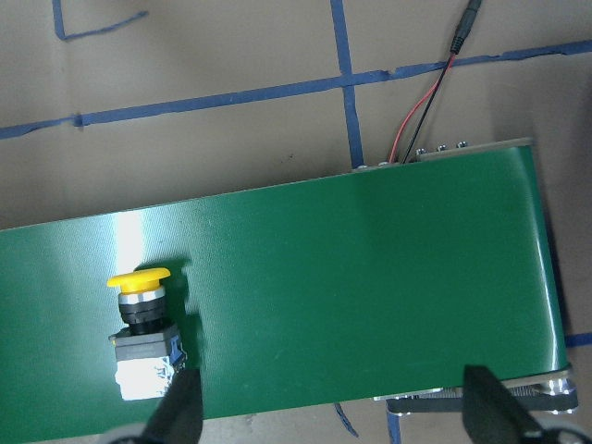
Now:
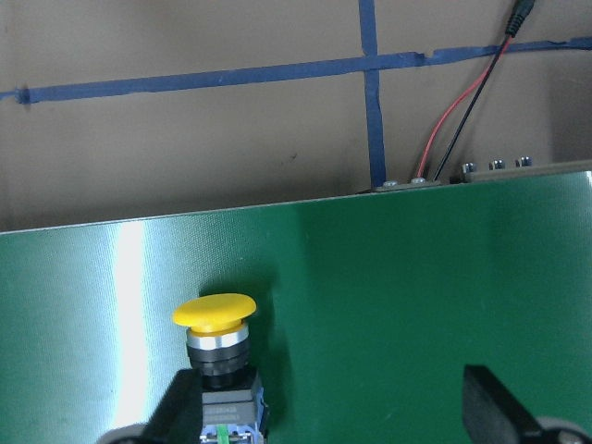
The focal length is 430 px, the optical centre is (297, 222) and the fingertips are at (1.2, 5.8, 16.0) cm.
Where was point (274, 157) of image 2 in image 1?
[275, 157]
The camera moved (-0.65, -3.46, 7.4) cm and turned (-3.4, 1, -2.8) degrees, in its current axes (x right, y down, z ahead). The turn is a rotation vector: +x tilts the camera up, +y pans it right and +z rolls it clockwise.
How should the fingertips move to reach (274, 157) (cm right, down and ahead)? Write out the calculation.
Match in image 1: (275, 157)
Lens distortion: small
With the camera's turn undone = (275, 157) rotated by (3.4, -1, 2.8) degrees = (271, 129)
Parallax in y = 129 − 157 = -28 px
Pixels from centre = 129 − 222 = -93 px
Depth = (focal length × move down − pixels from centre × move ahead) ÷ parallax = (430 × (-3.46) − (-93) × 7.4) ÷ (-28) = (-1487.8 − (-688.2)) ÷ (-28) = -799.6 ÷ (-28) = 28.6 cm
Right of the camera = (x − centre x) × depth ÷ focal length = (274 − 297) × 28.6 ÷ 430 = -1.5 cm
Down from the camera = (y − centre y) × depth ÷ focal length = (157 − 222) × 28.6 ÷ 430 = -4.3 cm
Offset = (right, down, depth) − fingertips = (-1.5, -4.3, 28.6) − (1.2, 5.8, 16.0) = (-2.7, -10.1, 12.6) cm
Is that point where the fingertips would close? no
